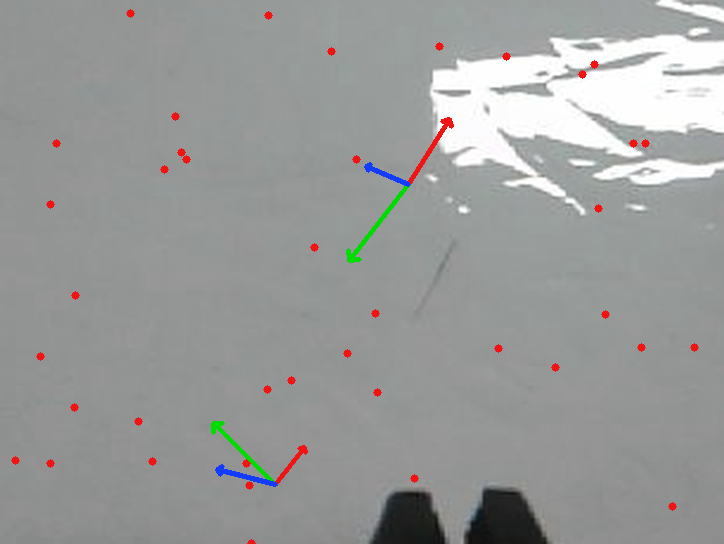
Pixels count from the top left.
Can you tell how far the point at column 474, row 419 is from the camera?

20.6 centimetres

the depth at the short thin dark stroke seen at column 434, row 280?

21.6 centimetres

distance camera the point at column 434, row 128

22.7 centimetres

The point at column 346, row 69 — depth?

23.3 centimetres

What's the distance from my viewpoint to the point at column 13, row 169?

22.8 centimetres

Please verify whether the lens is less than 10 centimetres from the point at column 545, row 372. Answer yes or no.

No

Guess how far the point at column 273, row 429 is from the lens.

20.7 centimetres

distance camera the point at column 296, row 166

22.5 centimetres

